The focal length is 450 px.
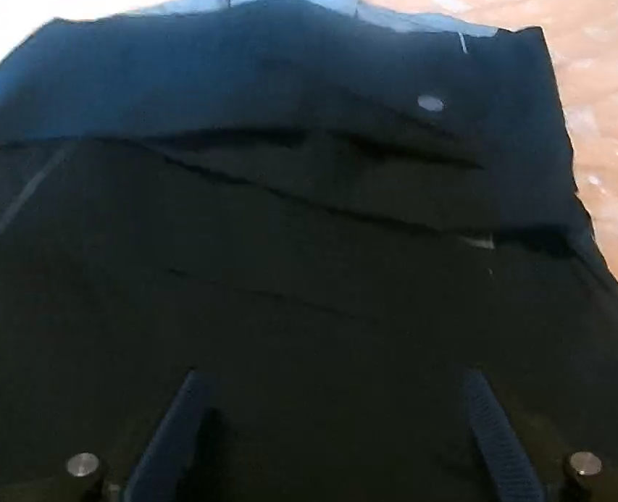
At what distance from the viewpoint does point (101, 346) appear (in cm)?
15.8

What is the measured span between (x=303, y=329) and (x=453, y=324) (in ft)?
0.178

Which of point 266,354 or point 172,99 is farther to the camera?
point 172,99

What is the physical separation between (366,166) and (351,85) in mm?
60

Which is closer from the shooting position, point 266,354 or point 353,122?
point 266,354

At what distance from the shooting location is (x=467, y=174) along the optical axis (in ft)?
0.649

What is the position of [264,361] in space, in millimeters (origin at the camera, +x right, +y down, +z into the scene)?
(-15, 38, 150)

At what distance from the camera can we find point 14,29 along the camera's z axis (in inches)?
18.90

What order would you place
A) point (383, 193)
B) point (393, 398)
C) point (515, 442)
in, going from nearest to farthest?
point (515, 442) < point (393, 398) < point (383, 193)

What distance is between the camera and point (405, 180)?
0.199 m

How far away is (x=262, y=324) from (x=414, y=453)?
0.228ft

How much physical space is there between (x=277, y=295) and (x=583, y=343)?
11.9 cm

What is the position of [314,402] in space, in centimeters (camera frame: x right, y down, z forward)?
(0.1, 4.8, 13.9)

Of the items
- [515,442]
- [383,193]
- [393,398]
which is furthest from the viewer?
[383,193]

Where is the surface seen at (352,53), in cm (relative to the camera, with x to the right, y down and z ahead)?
(2.5, -12.0, 25.4)

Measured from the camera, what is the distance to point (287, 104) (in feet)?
0.748

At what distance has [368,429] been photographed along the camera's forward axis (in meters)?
0.132

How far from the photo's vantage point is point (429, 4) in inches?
13.49

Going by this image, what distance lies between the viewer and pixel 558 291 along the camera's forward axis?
160 millimetres

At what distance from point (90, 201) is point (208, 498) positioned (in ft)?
0.505

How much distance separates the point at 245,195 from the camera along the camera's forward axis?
0.200 meters

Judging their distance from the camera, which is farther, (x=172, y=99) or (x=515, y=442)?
(x=172, y=99)

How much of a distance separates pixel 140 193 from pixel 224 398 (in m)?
0.115
